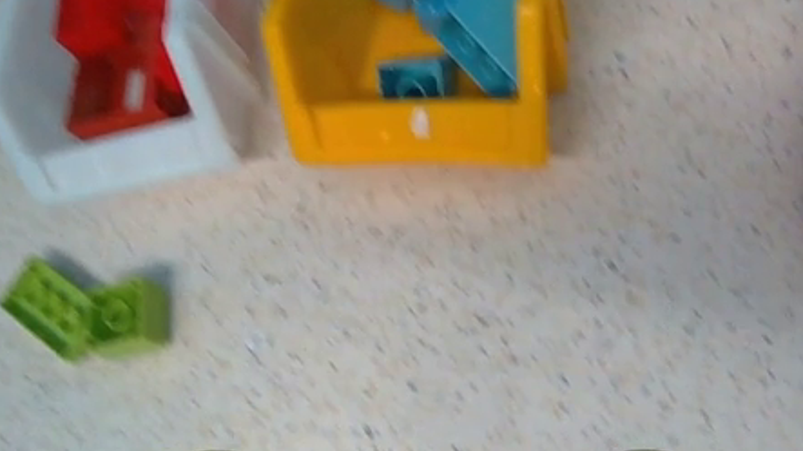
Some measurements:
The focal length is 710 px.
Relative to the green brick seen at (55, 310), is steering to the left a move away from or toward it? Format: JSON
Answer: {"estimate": "toward"}
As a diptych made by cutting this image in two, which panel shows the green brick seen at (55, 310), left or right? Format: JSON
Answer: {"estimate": "left"}
